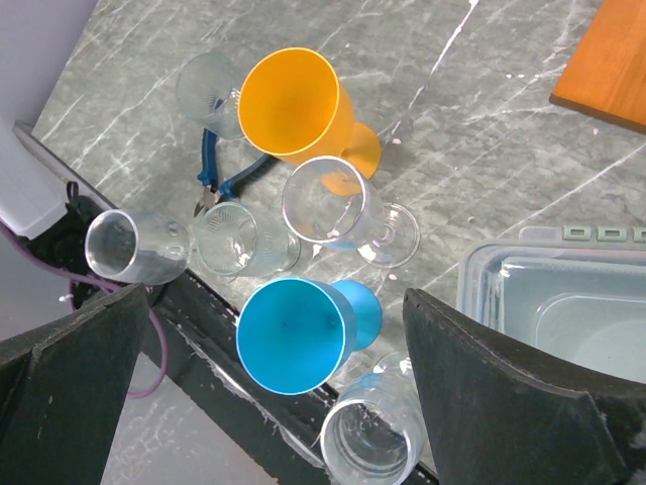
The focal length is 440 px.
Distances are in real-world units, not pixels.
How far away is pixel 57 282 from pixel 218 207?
367mm

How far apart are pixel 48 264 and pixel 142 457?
27.3 centimetres

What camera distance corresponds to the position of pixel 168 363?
1.744 ft

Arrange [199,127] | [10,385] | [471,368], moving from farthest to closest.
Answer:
[199,127], [471,368], [10,385]

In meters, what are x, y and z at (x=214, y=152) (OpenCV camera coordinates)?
(-0.136, -0.113, 0.538)

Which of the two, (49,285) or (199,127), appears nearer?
(199,127)

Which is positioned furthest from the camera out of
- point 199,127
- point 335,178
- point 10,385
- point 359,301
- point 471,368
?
point 199,127

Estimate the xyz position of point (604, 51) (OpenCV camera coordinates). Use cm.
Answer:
(24.5, -16.8, 39.9)

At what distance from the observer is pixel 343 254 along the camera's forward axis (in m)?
0.477

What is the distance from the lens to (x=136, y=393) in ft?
1.781

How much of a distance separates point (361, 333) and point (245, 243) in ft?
0.484

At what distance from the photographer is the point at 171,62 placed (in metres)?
0.575

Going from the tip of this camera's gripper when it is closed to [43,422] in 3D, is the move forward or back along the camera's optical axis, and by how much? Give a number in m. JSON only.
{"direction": "back", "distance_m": 0.064}

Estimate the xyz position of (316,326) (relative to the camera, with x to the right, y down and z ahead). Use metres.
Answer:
(-0.007, 0.078, 0.406)

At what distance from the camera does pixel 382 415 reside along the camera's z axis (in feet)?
0.890

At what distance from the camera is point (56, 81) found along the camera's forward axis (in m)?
0.675

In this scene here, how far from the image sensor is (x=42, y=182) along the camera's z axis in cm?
41.1

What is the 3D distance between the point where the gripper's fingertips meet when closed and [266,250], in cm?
26.5

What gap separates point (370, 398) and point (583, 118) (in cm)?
32.8

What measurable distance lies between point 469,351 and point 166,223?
0.352m

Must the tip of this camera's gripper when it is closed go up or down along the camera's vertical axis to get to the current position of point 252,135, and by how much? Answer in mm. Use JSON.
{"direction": "up", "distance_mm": 102}

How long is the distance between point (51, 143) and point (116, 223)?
0.384 meters

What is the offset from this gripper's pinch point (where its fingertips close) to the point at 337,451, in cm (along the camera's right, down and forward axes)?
(2.7, 12.2, 14.7)

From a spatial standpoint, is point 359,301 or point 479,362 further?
point 359,301

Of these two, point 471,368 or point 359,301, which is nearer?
point 471,368

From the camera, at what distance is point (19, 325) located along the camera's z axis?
0.626 meters

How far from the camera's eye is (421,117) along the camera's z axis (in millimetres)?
464
